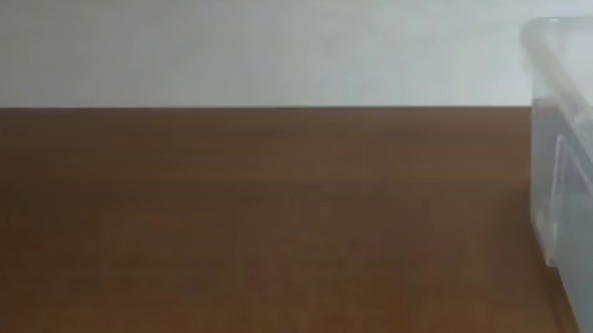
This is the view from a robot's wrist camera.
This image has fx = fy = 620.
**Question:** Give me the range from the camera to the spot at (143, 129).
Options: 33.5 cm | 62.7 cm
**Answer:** 62.7 cm

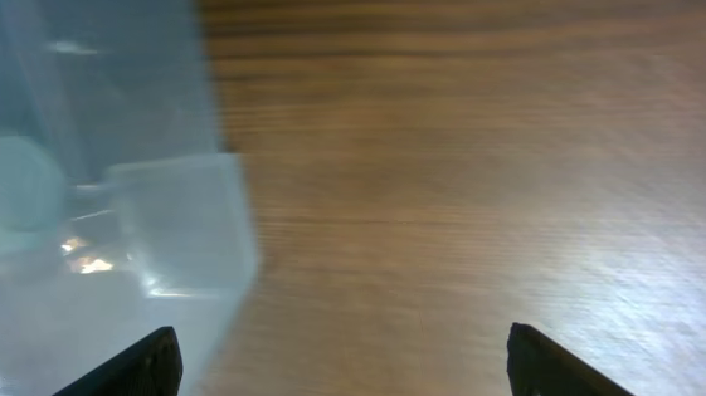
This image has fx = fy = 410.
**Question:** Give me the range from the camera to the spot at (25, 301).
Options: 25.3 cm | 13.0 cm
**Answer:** 25.3 cm

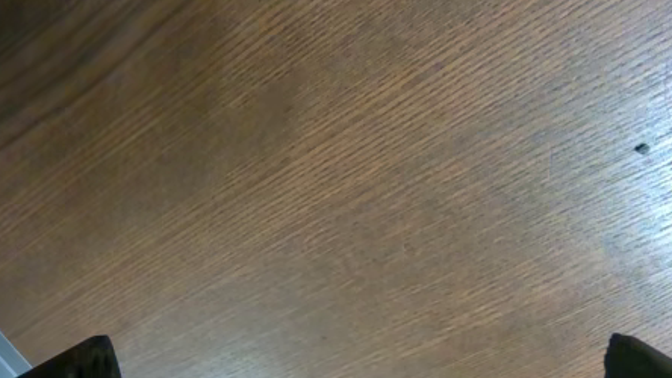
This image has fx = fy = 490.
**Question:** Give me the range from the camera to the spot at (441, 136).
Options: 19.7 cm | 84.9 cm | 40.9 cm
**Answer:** 19.7 cm

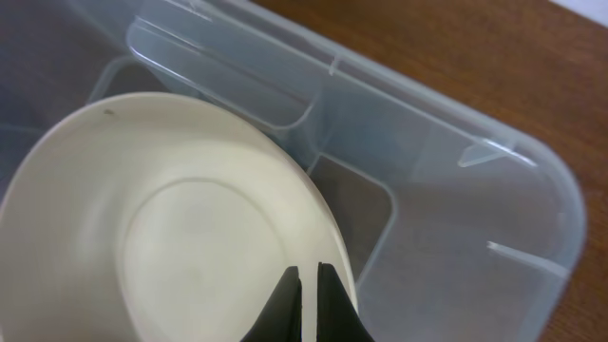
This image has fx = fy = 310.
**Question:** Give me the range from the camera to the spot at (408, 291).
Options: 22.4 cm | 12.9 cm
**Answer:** 22.4 cm

